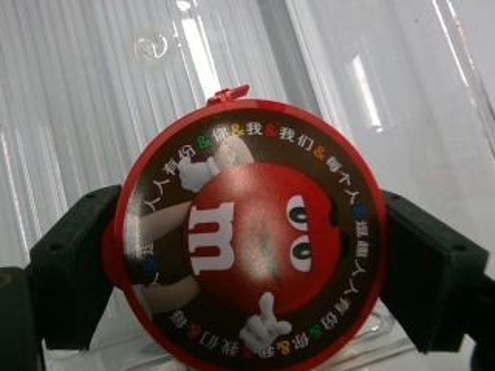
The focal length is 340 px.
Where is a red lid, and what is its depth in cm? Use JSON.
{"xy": [248, 269], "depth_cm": 6.5}
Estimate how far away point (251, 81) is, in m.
0.16
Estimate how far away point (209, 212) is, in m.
0.07
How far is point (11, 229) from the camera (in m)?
0.14
